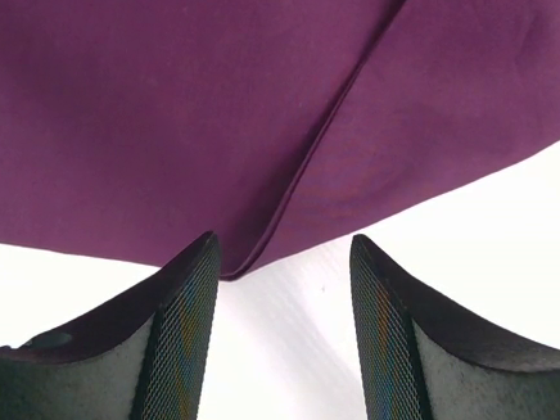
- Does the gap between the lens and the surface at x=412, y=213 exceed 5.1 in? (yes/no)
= yes
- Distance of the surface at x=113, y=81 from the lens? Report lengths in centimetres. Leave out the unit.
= 19.8
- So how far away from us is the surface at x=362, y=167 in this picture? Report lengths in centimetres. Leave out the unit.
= 24.3
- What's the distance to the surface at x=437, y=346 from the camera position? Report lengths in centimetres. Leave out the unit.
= 7.4
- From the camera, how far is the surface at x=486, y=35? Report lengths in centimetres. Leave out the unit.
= 20.9
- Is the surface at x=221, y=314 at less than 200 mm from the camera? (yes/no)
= no
